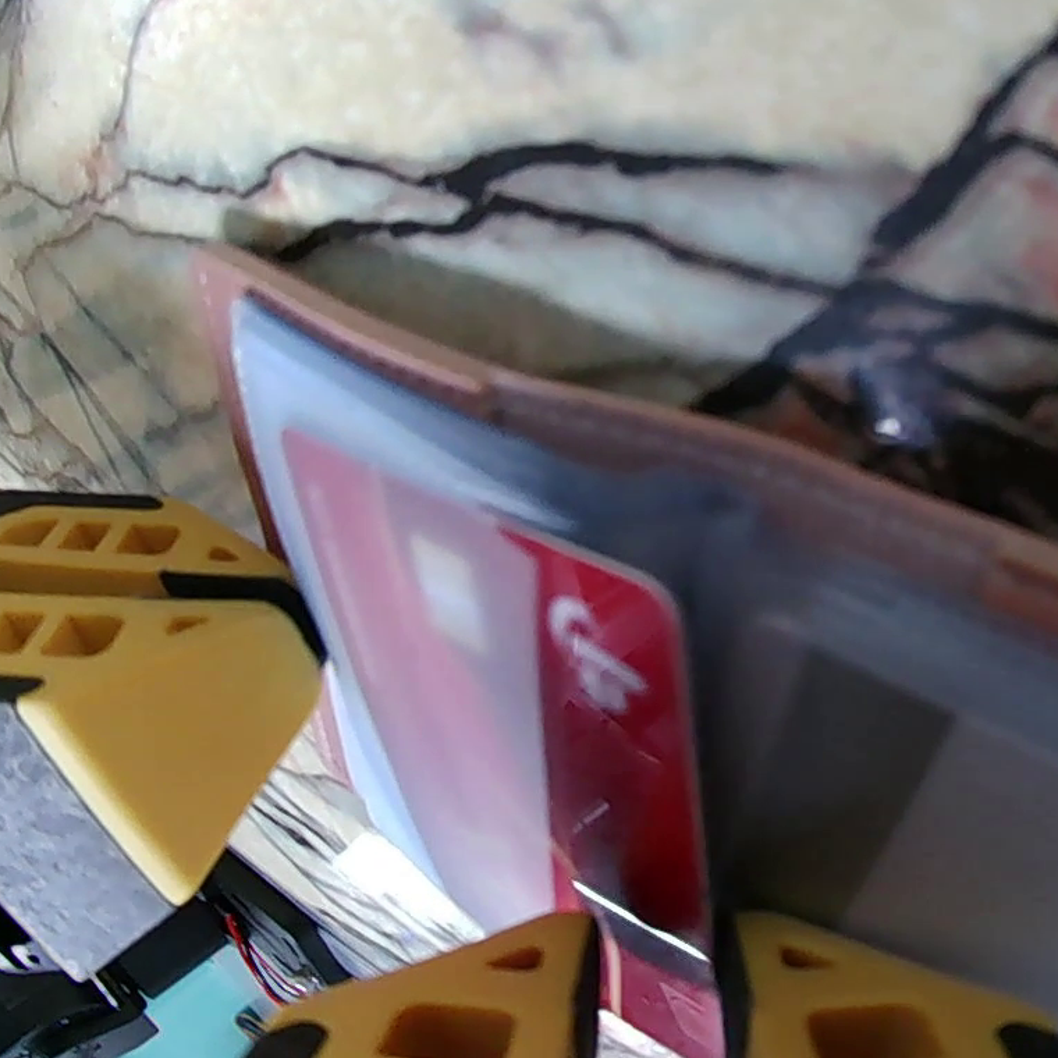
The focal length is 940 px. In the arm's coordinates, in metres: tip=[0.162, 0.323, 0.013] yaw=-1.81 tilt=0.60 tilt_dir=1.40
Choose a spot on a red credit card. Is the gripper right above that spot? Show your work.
Red credit card: at (617, 695)
Spot straight below the gripper: (691, 875)
Error right in the image ≈ -0.007 m
Error up in the image ≈ 0.026 m
Image right, in the arm's axes = (cos(yaw), sin(yaw)) = (cos(-1.81), sin(-1.81)) = (-0.237, -0.972)
Image up, in the arm's axes = (-sin(yaw), cos(yaw)) = (0.972, -0.237)
Move = error right × image right + error up × image up = -0.007 × (-0.237, -0.972) + 0.026 × (0.972, -0.237) = (0.027, 0.001) m
Goal = tip + move = (0.162, 0.323) + (0.027, 0.001) = (0.189, 0.324) m
Length of the move = √(0.027² + 0.001²) = 0.027 m
Lined up (within 0.02 m)? 0.027 ≥ 0.02, so no
